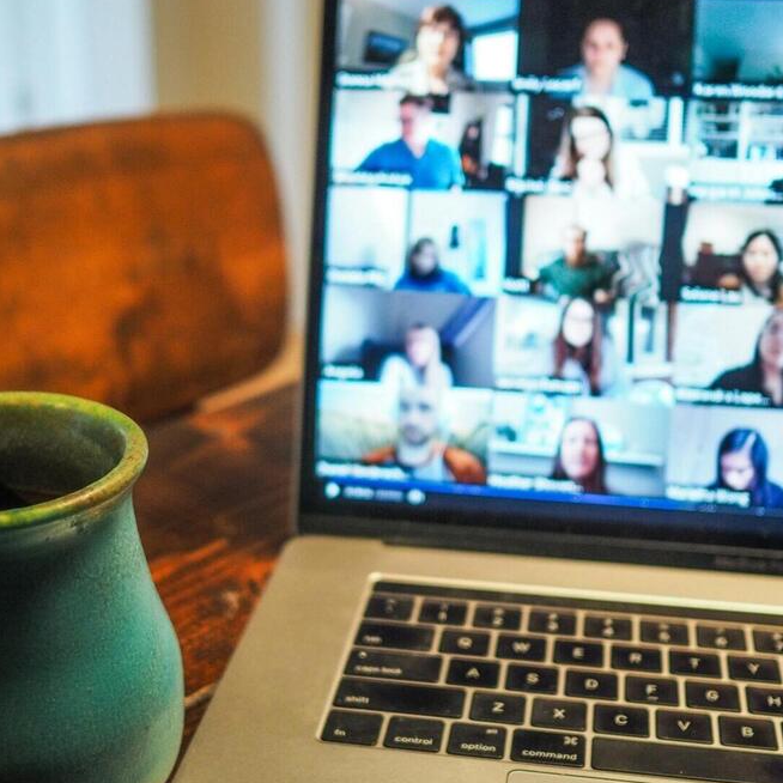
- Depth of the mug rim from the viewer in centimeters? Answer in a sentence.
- Relative to the camera, the mug rim sits at a depth of 46.5 cm.
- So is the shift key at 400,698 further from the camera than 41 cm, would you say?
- Yes
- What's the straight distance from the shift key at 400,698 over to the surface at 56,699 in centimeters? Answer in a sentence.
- The actual distance between the shift key at 400,698 and the surface at 56,699 is close to 12.4 cm.
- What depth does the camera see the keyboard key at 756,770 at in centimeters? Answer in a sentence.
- The estimated depth of the keyboard key at 756,770 from the camera is 53.6 cm.
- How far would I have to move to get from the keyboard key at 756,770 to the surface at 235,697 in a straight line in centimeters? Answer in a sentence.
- A string stretched from the keyboard key at 756,770 to the surface at 235,697 would measure 15.5 cm.
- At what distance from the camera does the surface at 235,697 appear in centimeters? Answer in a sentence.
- The range from the camera to the surface at 235,697 is 57.8 cm.
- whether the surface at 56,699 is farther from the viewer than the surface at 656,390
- No
